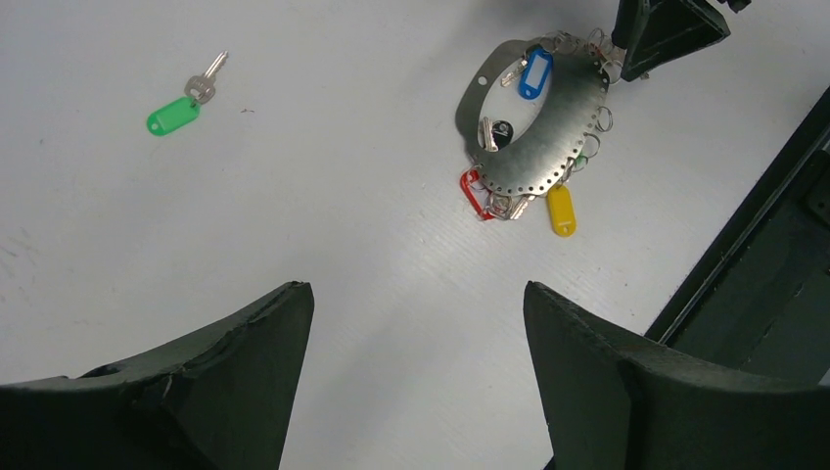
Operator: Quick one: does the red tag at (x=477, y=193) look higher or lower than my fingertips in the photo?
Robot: higher
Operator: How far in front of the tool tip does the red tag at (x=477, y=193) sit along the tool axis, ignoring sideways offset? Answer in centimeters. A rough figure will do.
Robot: roughly 20 cm
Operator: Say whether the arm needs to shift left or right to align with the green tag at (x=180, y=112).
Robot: left
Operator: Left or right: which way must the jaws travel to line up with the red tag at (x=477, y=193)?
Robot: right
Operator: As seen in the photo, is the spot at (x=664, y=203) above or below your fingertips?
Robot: above
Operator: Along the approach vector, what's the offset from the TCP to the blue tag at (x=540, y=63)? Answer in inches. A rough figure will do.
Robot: roughly 12 in
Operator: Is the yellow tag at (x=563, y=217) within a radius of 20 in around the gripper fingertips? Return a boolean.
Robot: true
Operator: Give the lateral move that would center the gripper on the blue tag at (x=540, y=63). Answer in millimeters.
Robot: right 112 mm
